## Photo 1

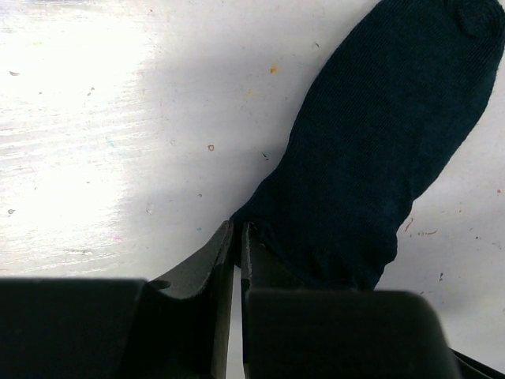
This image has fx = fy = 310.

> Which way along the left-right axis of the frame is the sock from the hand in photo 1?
right
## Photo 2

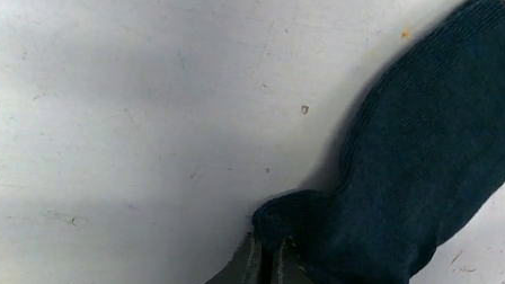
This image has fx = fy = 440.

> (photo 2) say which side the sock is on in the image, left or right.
right
